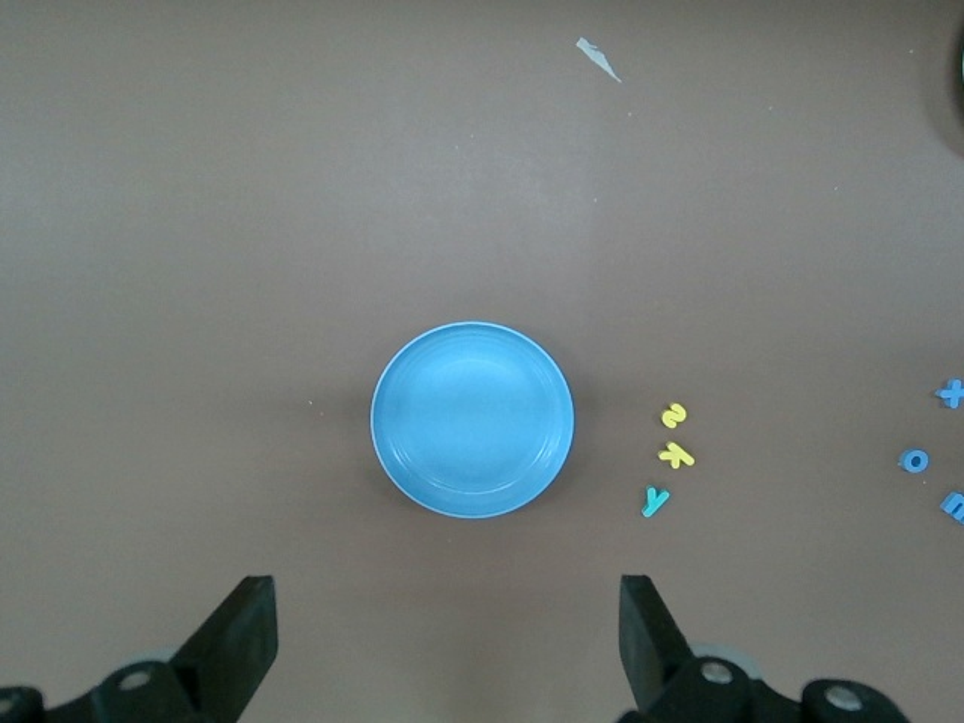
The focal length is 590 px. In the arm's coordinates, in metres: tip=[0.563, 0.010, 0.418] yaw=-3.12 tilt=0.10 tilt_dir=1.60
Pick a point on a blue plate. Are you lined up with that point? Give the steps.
Blue plate: pixel (473, 420)
Going straight down, the gripper lands at: (476, 351)
Gap right in the picture: about -0.005 m
Gap up in the picture: about -0.071 m
Picture right, in the arm's axes = (cos(yaw), sin(yaw)) = (cos(-3.12), sin(-3.12)) = (-1.000, -0.022)
Picture up, in the arm's axes = (-sin(yaw), cos(yaw)) = (0.022, -1.000)
Move = gap right * picture right + gap up * picture up = -0.005 * (-1.000, -0.022) + (-0.071) * (0.022, -1.000) = (0.003, 0.071) m
Target = tip + move = (0.563, 0.010) + (0.003, 0.071) = (0.566, 0.081) m
Length of the move = sqrt(0.003^2 + 0.071^2) = 0.071 m
Lined up (within 0.02 m)? 0.071 >= 0.02, so no
